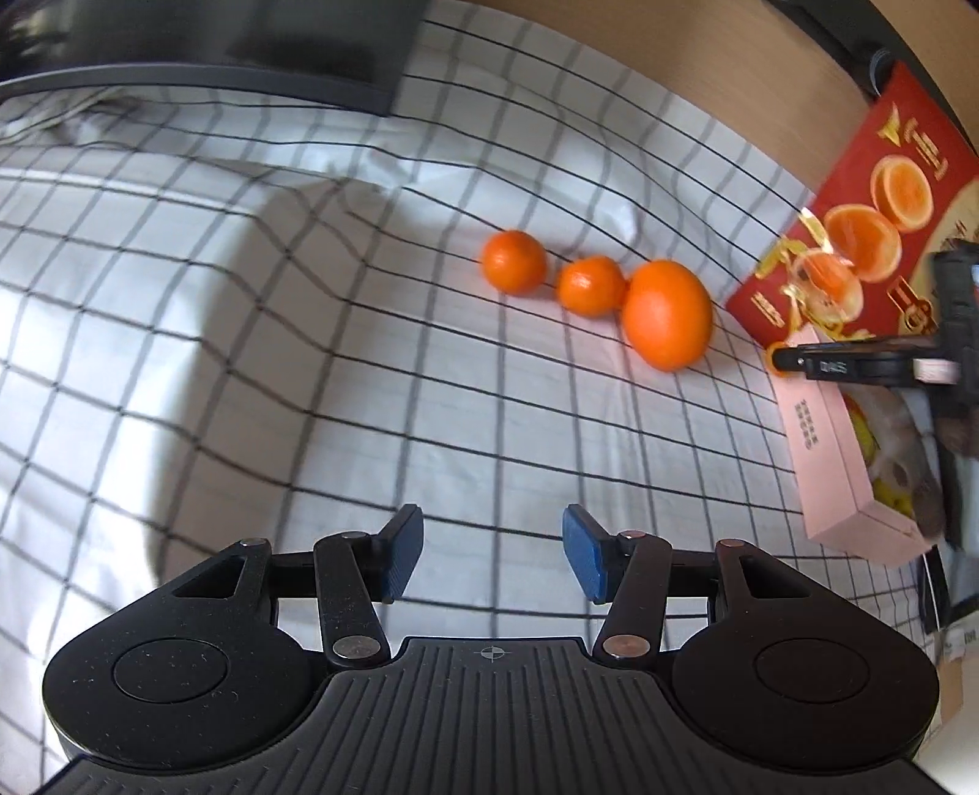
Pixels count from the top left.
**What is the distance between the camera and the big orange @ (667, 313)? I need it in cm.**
28.2 cm

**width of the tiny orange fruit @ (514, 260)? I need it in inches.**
1.7 in

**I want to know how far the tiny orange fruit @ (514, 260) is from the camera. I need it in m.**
0.287 m

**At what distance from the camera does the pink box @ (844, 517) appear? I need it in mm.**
257 mm

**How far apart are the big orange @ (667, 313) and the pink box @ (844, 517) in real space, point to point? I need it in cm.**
20.8 cm

